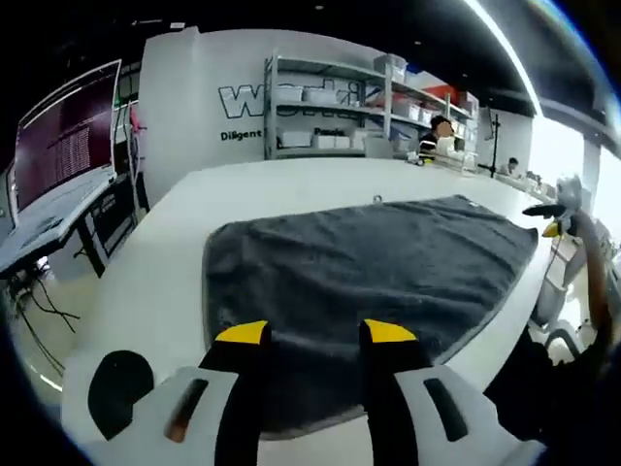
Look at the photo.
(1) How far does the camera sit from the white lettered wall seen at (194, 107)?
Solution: 193.0 cm
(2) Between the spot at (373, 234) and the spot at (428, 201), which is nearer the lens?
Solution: the spot at (373, 234)
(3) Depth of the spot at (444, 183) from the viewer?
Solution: 74.5 cm
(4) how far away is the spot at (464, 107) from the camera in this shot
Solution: 319.9 cm
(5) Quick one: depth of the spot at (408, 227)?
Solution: 33.4 cm
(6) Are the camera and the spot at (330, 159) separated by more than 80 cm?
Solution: yes
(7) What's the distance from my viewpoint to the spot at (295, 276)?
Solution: 22.1 cm
